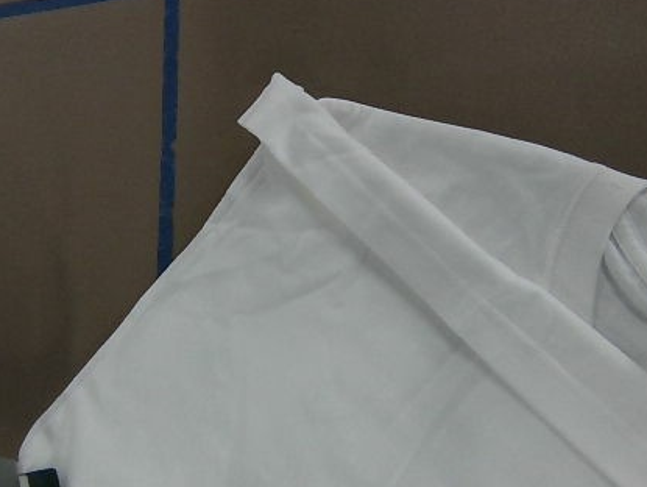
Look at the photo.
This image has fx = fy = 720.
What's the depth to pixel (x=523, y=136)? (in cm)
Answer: Somewhere near 36.5cm.
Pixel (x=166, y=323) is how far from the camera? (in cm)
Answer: About 40.9cm.
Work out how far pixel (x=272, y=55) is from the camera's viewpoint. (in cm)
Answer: Somewhere near 40.9cm.
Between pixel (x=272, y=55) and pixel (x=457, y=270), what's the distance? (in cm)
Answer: Around 16.2cm, point to point.
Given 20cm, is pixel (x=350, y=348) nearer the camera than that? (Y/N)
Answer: N
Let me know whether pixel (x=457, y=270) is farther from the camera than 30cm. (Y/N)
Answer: Y
